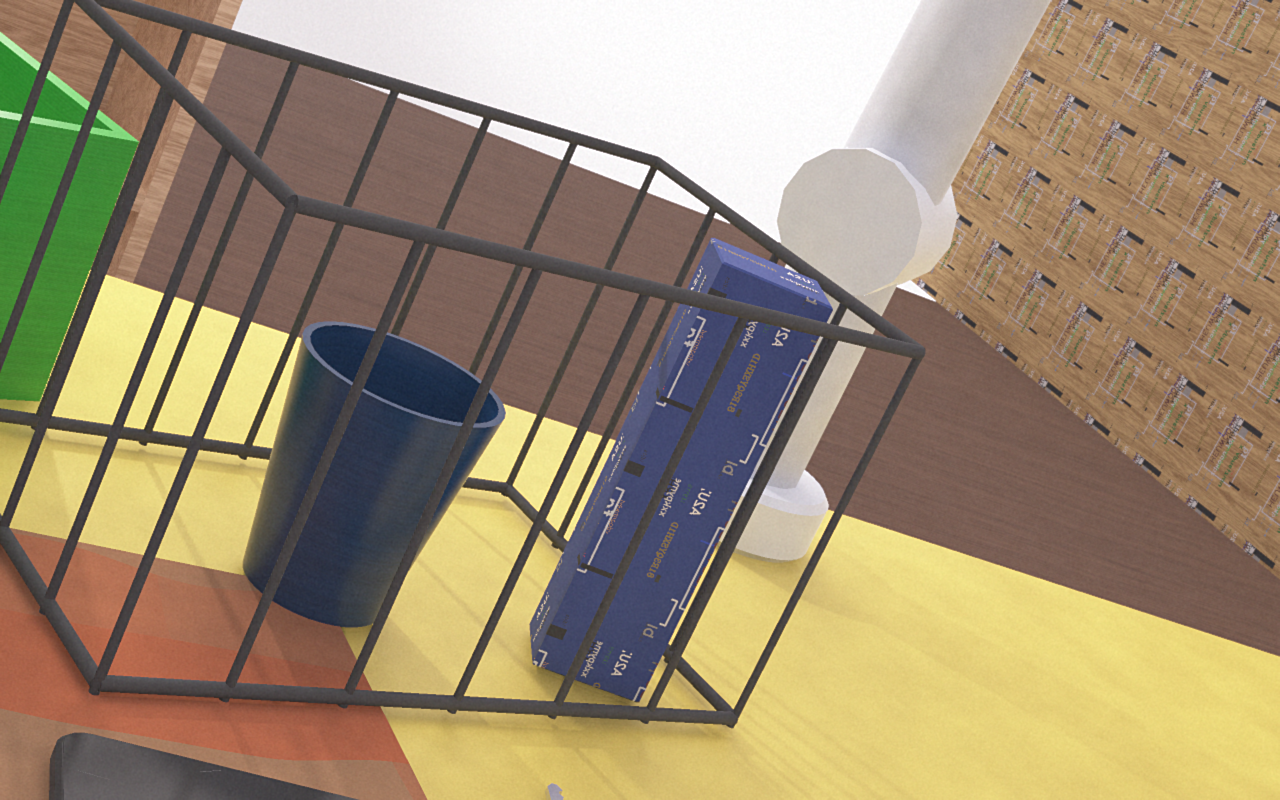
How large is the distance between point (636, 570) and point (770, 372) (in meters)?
0.097

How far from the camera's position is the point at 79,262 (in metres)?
0.853

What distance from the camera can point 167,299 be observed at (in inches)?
26.68

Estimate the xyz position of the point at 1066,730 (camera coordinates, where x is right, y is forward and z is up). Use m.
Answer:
(0.213, 1.048, -0.165)

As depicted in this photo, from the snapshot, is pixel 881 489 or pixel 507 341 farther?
pixel 881 489

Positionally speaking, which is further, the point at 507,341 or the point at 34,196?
the point at 34,196

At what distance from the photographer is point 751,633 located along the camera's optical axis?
3.228 feet

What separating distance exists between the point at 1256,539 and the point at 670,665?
4182mm

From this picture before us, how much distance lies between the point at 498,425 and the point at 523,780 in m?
0.132

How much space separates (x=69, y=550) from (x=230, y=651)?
72mm

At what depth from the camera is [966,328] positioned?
580.2 centimetres

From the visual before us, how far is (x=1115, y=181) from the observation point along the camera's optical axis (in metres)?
5.460

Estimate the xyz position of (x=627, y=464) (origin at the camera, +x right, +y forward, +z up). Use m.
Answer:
(-0.005, 0.816, -0.025)

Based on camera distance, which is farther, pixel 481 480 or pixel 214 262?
pixel 481 480

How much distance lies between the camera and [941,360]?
17.286 ft

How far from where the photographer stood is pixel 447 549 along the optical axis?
3.015 feet

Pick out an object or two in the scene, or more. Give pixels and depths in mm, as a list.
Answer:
- cup (363, 469): 767 mm

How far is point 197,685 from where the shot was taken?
700 mm
